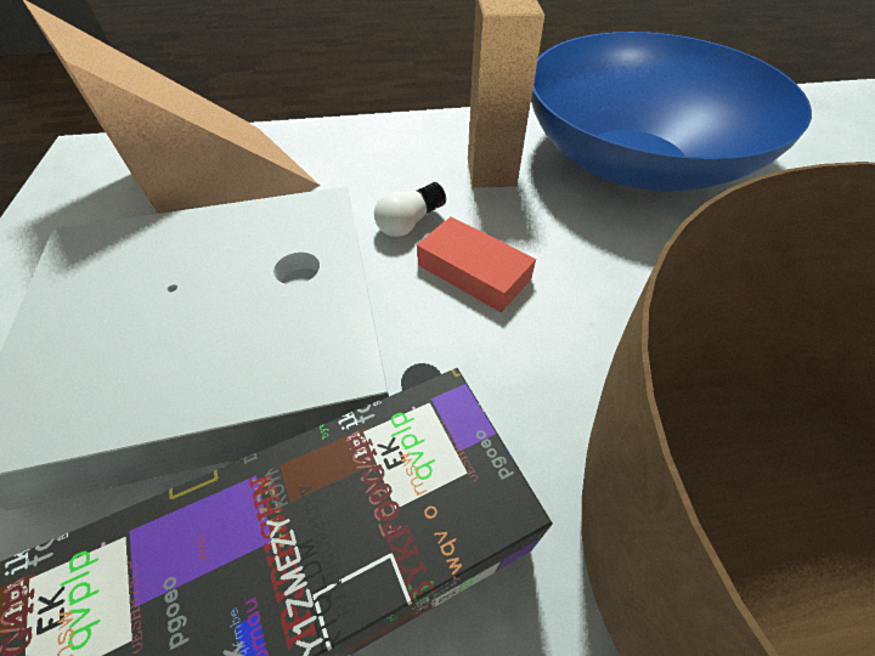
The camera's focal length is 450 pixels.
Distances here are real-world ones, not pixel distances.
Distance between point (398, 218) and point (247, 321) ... 11.0 centimetres
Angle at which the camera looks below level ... 53°
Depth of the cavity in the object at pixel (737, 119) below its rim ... 5.3 centimetres
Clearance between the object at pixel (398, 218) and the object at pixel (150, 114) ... 6.5 centimetres
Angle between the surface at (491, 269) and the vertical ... 90°
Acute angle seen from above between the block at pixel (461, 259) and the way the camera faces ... 51°
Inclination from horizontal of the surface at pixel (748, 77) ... 71°
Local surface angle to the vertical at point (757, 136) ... 43°
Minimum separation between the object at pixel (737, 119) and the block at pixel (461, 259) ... 7.6 centimetres
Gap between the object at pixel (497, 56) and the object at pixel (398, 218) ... 3.4 centimetres
